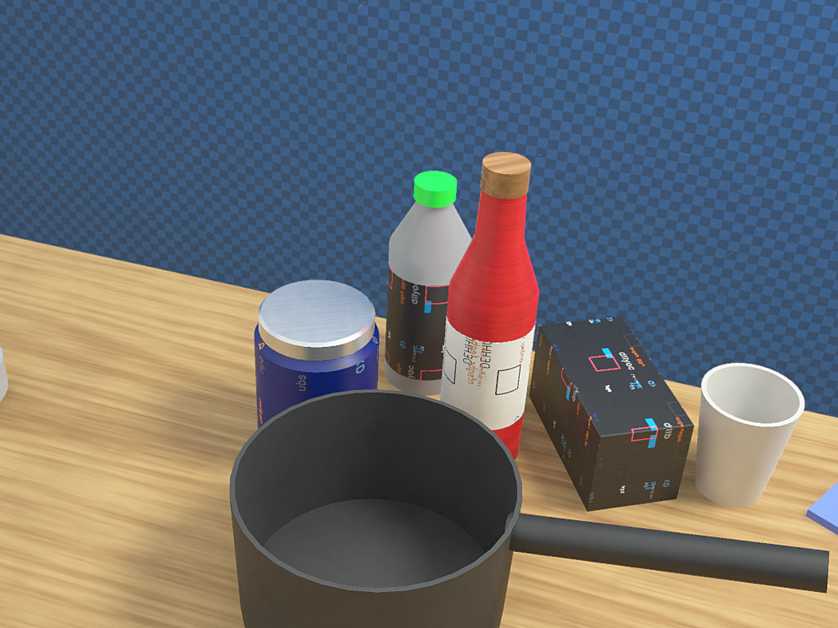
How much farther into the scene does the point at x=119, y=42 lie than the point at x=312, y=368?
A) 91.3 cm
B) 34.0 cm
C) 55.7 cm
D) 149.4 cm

C) 55.7 cm

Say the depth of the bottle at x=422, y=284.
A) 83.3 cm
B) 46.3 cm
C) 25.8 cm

A) 83.3 cm

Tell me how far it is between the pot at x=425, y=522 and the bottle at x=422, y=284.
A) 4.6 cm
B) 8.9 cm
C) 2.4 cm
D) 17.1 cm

D) 17.1 cm

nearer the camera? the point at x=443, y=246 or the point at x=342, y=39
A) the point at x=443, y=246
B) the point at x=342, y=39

A) the point at x=443, y=246

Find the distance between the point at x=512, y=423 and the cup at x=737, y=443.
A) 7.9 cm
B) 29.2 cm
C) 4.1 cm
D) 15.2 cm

D) 15.2 cm

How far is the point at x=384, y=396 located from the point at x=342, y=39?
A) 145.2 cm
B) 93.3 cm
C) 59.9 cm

C) 59.9 cm

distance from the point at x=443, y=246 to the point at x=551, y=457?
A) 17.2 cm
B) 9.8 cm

A) 17.2 cm

